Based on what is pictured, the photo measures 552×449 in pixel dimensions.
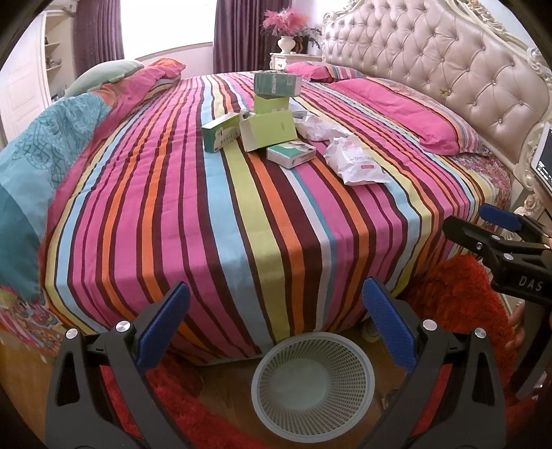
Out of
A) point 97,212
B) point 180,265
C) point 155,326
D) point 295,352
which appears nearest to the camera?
point 155,326

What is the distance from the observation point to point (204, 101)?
0.612m

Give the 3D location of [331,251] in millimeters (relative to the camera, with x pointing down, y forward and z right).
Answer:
(32, 254, 68)

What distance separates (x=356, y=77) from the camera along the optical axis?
98.4 cm

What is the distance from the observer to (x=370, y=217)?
275 mm

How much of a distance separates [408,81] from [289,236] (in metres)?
1.144

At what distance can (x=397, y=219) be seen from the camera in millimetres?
280

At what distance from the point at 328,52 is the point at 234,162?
169.9cm

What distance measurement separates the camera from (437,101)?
64.1 centimetres

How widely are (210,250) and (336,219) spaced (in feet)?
0.527

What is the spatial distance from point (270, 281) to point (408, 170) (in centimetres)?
34.6

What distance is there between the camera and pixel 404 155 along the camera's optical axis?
408mm

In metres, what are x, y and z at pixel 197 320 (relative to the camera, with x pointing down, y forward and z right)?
(0.129, 0.254, -0.106)

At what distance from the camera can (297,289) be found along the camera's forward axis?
0.271 metres

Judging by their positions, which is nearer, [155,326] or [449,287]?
[155,326]

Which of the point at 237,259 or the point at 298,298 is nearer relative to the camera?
the point at 237,259

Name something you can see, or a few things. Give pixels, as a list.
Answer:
- white mesh wastebasket (312, 383)
- red shaggy rug (459, 297)

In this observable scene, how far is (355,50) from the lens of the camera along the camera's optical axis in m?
1.013
